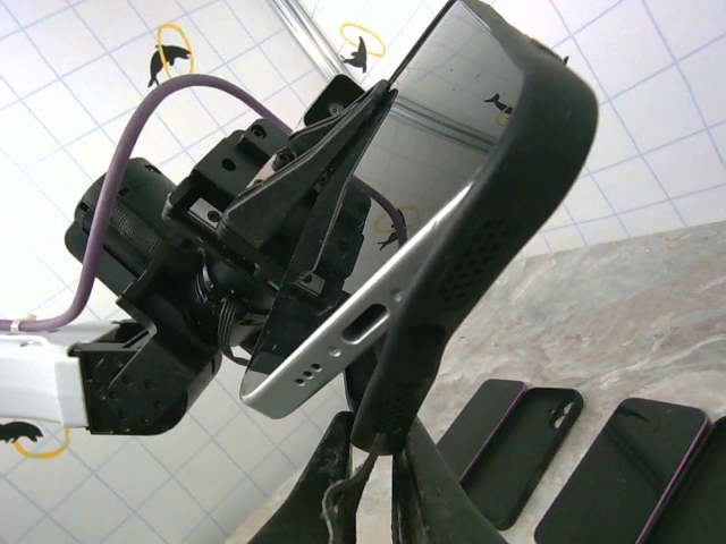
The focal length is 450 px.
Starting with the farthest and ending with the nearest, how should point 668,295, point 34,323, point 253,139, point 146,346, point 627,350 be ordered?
point 668,295 → point 627,350 → point 34,323 → point 146,346 → point 253,139

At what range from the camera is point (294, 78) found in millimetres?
839

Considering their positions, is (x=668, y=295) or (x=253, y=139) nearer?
(x=253, y=139)

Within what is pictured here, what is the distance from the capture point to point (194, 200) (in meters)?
0.199

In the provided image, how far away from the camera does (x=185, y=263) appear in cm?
25.7

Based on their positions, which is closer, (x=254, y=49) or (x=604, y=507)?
(x=604, y=507)

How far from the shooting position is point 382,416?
7.3 cm

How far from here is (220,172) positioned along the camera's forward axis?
202 mm

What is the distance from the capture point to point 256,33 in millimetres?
818

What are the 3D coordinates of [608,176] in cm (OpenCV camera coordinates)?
(33.1, -13.2, 60.4)

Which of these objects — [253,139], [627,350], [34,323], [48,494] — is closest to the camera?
[253,139]

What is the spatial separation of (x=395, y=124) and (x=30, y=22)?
81.8cm

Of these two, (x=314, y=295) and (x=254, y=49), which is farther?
(x=254, y=49)

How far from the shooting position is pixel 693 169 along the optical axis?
0.518 metres

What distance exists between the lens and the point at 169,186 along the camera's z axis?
0.874ft

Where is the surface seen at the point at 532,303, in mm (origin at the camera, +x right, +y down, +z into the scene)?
(243, 45, 652)

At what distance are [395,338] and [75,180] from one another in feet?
2.570

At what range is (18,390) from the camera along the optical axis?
0.262 meters

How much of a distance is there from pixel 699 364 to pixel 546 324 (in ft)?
0.706

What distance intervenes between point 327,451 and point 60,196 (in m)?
0.770

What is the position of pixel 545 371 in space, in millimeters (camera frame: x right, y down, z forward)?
(200, 111, 498)

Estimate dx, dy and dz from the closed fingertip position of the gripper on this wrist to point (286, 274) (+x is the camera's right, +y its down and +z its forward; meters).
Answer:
(-0.035, -0.034, 0.089)

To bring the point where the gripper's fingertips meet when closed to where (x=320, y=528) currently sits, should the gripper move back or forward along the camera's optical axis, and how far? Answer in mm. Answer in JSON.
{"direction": "back", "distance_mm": 41}

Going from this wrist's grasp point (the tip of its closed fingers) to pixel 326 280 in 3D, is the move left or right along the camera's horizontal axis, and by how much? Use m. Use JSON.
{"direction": "left", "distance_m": 0.019}

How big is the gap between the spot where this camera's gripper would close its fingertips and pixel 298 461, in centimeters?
74.6

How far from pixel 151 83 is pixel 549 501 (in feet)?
2.660

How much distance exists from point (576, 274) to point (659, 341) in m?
0.228
